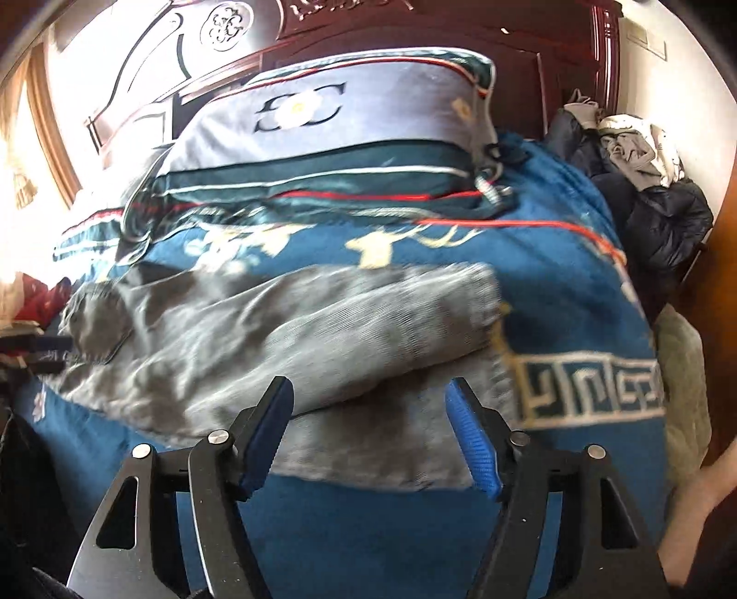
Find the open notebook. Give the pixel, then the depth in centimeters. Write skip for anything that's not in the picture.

skip

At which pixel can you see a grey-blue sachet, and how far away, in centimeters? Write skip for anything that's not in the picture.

skip

Which is nearer to the camera, would you say: the spot at pixel 419,149 or the spot at pixel 241,325?

The spot at pixel 241,325

camera to the spot at pixel 231,476 longer than camera to the spot at pixel 184,224? Reply YES or NO.

NO

Estimate the camera's range to the striped pillow located at 332,120. Give it in centimeters. Write skip for anything that's not in the picture.

37.4 centimeters

Where in the image can you see the blue patterned blanket? Write skip for anything that's not in the picture.

575,257

The grey corduroy pants located at 295,322 — depth? Give it in centimeters. Write skip for anything that's not in the picture.

23.0 centimeters

